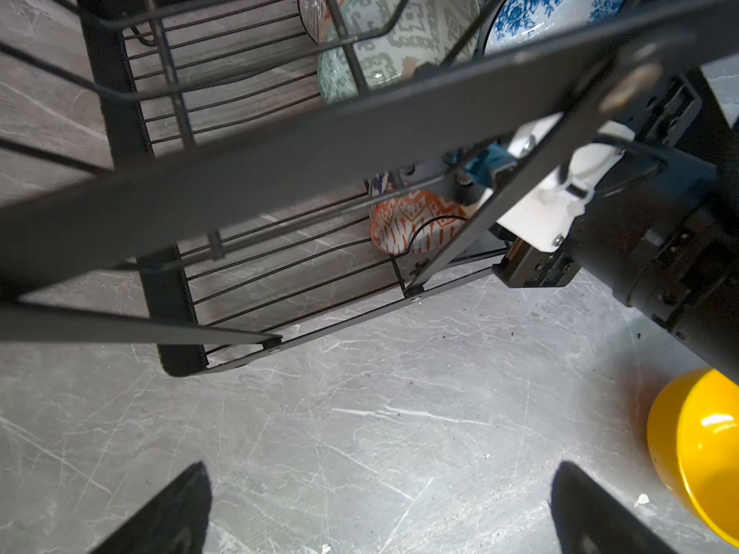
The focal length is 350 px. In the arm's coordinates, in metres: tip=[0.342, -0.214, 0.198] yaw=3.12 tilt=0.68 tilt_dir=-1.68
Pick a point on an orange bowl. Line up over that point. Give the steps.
Orange bowl: at (416, 227)
Going straight down, the gripper lands at: (363, 404)
Error right in the picture ≈ 0.039 m
Error up in the picture ≈ 0.127 m
Picture right, in the arm's axes = (cos(yaw), sin(yaw)) = (cos(3.12), sin(3.12)) = (-1.000, 0.022)
Picture up, in the arm's axes = (-sin(yaw), cos(yaw)) = (-0.022, -1.000)
Move = error right × picture right + error up × picture up = 0.039 × (-1.000, 0.022) + 0.127 × (-0.022, -1.000) = (-0.042, -0.126) m
New position = tip + move = (0.342, -0.214) + (-0.042, -0.126) = (0.300, -0.340) m
Length of the move = √((-0.042)² + (-0.126)²) = 0.133 m
Lined up to begin with (within 0.02 m)? 0.133 ≥ 0.02, so no
